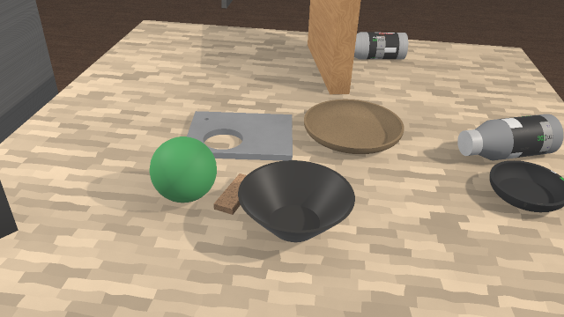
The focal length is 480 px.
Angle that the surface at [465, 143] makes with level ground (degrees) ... 90
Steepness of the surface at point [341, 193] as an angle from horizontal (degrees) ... 53
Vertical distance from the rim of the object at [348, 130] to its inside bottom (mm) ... 16
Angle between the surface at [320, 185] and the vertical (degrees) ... 38
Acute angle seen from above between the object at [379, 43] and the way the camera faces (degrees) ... 85
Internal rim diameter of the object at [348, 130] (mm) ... 120
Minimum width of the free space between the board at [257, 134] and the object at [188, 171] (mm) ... 43
